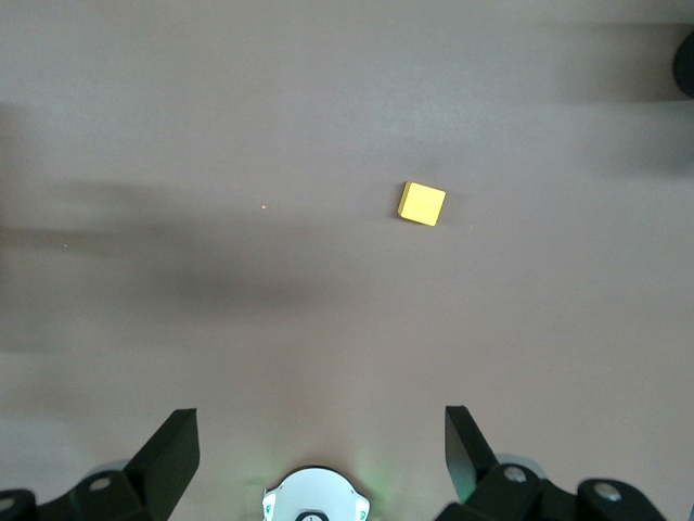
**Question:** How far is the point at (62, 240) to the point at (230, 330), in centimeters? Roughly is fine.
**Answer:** 29

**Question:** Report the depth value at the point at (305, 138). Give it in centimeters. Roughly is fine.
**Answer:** 60

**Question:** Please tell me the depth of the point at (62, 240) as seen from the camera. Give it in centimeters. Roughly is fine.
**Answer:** 64

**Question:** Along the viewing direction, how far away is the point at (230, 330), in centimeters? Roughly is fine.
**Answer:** 68

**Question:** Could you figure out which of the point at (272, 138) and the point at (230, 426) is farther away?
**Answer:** point at (230, 426)

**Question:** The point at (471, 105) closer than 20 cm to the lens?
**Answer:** No.

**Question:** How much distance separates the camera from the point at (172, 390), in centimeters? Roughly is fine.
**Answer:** 70

